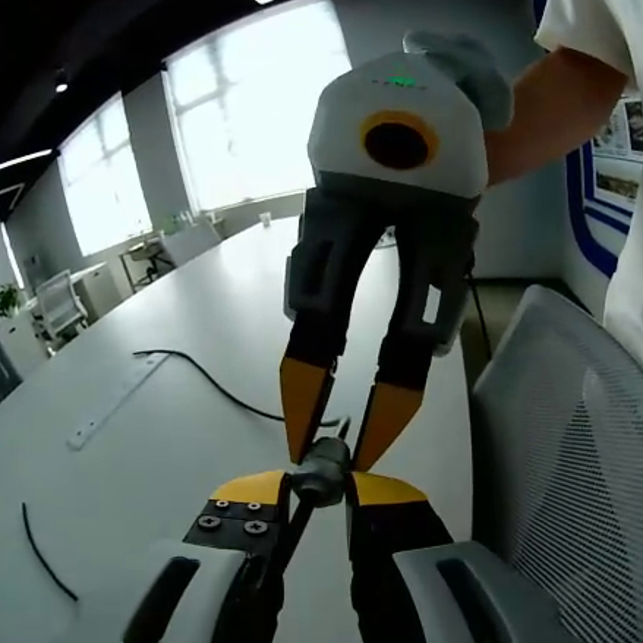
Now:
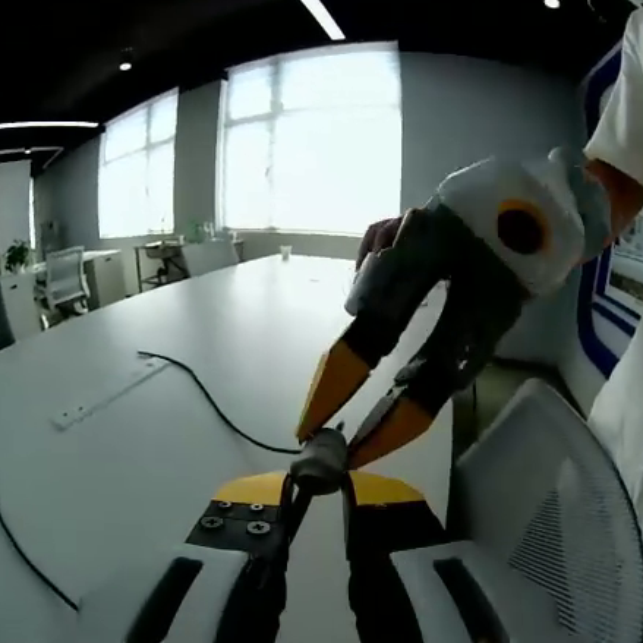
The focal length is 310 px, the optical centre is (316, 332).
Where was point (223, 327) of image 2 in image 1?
[215, 306]
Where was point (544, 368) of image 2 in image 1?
[547, 280]
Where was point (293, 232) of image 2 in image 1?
[269, 197]
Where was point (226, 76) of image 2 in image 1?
[165, 67]
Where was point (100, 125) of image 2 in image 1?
[54, 150]
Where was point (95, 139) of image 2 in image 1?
[53, 165]
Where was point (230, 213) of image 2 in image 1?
[203, 195]
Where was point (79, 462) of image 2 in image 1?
[99, 475]
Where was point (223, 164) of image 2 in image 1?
[184, 151]
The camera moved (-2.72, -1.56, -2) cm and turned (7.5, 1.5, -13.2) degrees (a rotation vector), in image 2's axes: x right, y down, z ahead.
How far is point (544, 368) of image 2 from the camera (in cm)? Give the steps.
In image 1: (547, 280)
Lens distortion: too large to triangulate
Depth by eye ≈ 218.2 cm
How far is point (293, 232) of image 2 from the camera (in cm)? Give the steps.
In image 1: (269, 197)
Lens distortion: too large to triangulate
Depth by eye ≈ 266.8 cm
